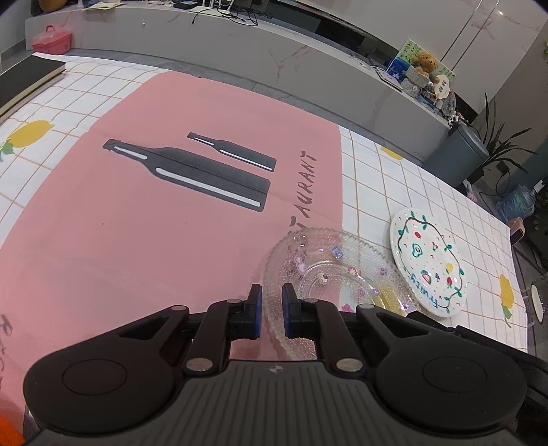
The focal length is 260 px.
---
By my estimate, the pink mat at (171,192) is twenty-one centimetres from the camera.
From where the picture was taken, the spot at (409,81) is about one hundred twelve centimetres away.
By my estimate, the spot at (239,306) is eleven centimetres from the camera.
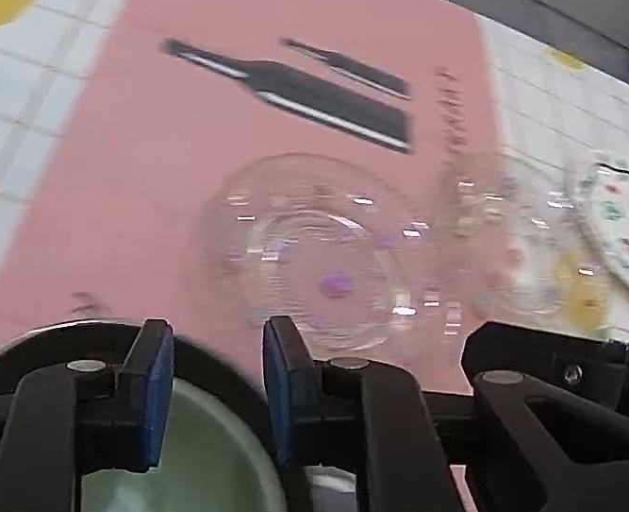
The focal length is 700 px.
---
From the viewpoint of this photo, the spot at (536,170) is fifty-two centimetres away.
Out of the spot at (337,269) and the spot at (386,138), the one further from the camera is the spot at (386,138).
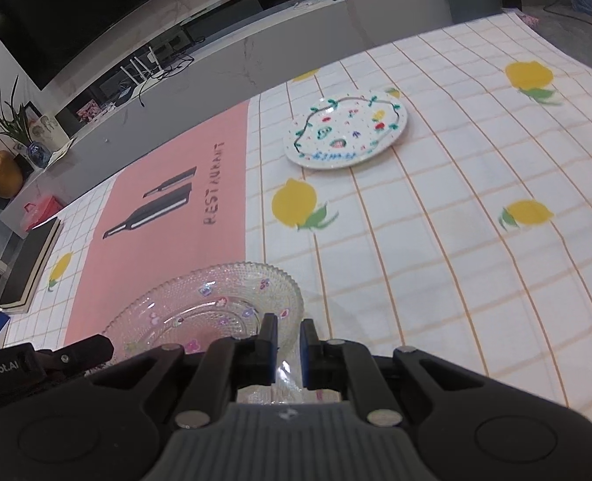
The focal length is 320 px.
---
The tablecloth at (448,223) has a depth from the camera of twenty-five centimetres.
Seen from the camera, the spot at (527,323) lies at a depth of eighteen centimetres.
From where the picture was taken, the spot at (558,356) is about fifteen centimetres away.
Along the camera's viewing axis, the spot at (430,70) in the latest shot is thirty-eight centimetres out.
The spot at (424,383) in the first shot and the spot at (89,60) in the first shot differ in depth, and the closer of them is the spot at (424,383) in the first shot.
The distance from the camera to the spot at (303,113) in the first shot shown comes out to thirty-six centimetres.
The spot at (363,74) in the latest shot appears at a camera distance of forty-three centimetres.
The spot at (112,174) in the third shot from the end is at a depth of nineteen centimetres.
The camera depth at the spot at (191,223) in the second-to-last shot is thirty-seven centimetres.
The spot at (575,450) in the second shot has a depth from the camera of nine centimetres.
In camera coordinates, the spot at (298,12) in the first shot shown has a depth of one hundred five centimetres.
